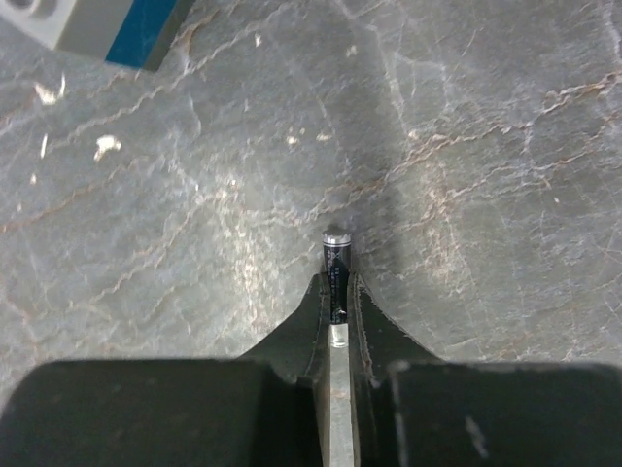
Q1. Assess if the spot at pixel column 473, row 184 is at a larger distance from the camera than the spot at pixel column 41, row 28.
A1. yes

Q2. What's the additional depth of the spot at pixel column 32, row 344 compared with the spot at pixel column 498, row 83 (mm)? Tell me briefly.
A2. About 46 mm further away.

Q3. distance from the spot at pixel column 41, row 28 to the spot at pixel column 350, row 364 (mm)? Answer in a sentence.
A3. It comes to 98 mm.

Q4. How far from the spot at pixel column 32, row 344 is the spot at pixel column 473, row 184 (mm)? Answer in a sentence.
A4. It comes to 182 mm.

Q5. When you look at this photo, can you tell me which of the two, the spot at pixel column 350, row 364 or the spot at pixel column 204, row 221, is positioned farther away from the camera that took it? Answer in a sentence.
A5. I think the spot at pixel column 204, row 221.

Q6. Estimate the true distance between the spot at pixel column 300, row 338 and the spot at pixel column 204, row 221. In mm, please. Tell me briefly.
A6. Straight line: 80 mm.

Q7. What's the depth of the spot at pixel column 300, row 338 in this frame (mm)? Answer in a sentence.
A7. That's 89 mm.

